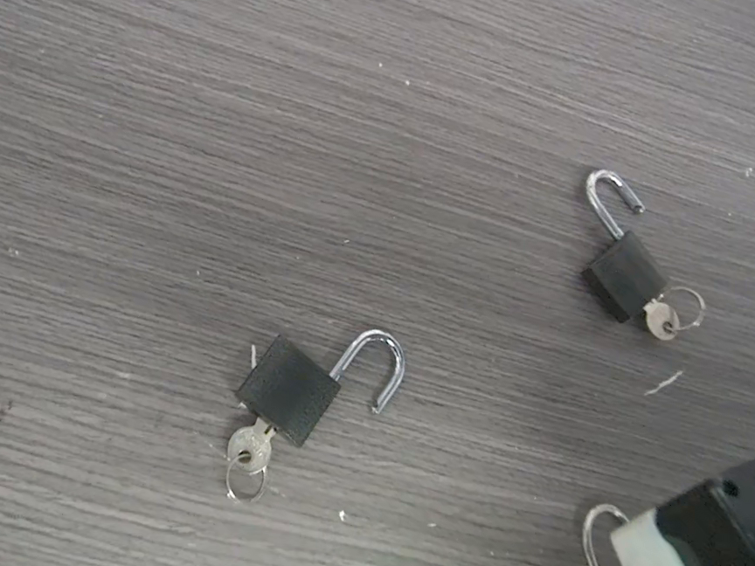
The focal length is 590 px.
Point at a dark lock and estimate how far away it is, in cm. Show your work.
Position in the image: (624, 277)
Opposite edges: (591, 174), (636, 314)
Size in the image = √((636 - 591)² + (314 - 174)²) = 147 px
Actual size ≈ 6.8 cm
Distance = focal length · actual size / size in the image = 590 · 6.8 / 147 = 27.3 cm
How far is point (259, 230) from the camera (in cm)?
25.4
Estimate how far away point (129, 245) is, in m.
0.243
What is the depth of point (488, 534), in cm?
24.0
